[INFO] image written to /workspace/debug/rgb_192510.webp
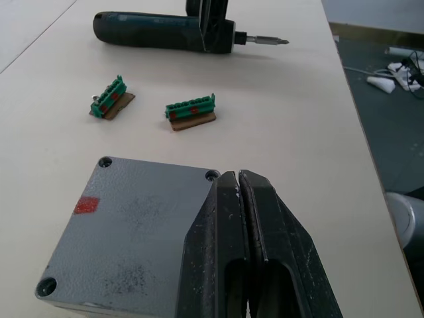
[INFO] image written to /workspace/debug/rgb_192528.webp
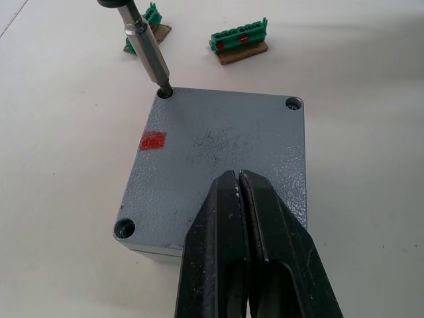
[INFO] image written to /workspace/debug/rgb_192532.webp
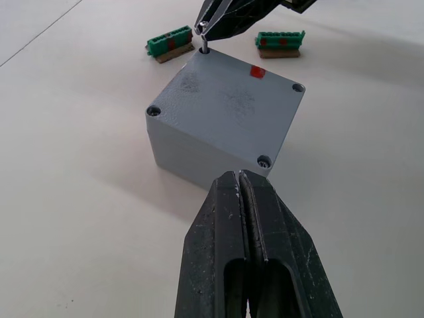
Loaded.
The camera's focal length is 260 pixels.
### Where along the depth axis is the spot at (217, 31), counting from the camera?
About 17.1 cm.

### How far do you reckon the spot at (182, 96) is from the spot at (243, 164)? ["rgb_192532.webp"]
Around 4.9 cm, point to point.

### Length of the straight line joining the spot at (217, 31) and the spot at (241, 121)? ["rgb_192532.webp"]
roughly 7.6 cm

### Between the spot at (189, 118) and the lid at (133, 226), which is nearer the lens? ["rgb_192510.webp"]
The lid at (133, 226), by the look of it.

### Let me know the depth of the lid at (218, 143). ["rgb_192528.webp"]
Close to 10.3 cm.

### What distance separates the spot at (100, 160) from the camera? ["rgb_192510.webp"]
Looks like 13.6 cm.

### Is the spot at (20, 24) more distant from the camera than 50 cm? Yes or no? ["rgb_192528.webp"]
No

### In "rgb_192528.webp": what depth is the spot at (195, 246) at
About 6.4 cm.

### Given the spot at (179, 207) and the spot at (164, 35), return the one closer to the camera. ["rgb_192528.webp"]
I'd say the spot at (179, 207).

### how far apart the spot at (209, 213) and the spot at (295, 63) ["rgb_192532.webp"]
It's about 21.3 cm.

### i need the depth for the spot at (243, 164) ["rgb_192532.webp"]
The camera is 12.3 cm from the spot at (243, 164).

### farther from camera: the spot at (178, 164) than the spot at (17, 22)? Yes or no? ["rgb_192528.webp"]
No

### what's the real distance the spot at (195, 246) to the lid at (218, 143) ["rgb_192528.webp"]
I'd say 4.9 cm.

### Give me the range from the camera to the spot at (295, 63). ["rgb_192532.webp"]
About 23.9 cm.

